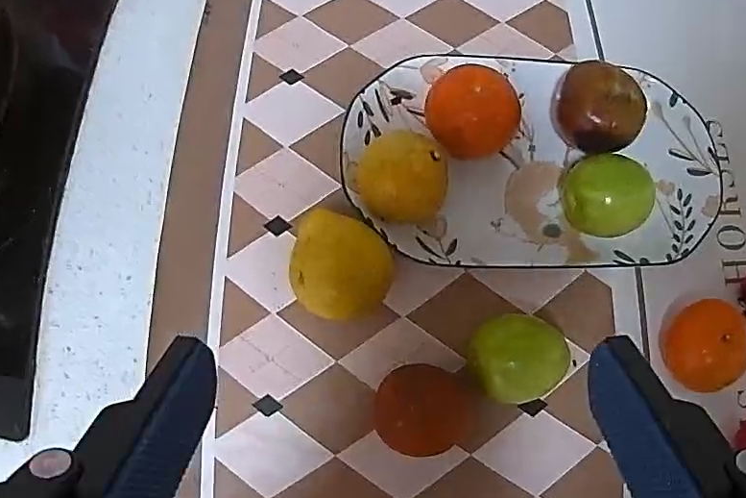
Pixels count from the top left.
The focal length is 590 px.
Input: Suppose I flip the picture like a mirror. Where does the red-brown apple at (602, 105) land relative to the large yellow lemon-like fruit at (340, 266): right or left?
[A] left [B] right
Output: [A]
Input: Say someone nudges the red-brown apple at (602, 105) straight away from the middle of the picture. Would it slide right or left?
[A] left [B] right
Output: [B]
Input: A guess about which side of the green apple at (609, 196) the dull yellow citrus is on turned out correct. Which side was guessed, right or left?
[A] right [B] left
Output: [B]
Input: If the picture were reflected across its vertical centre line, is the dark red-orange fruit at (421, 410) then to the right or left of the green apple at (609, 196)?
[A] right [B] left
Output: [A]
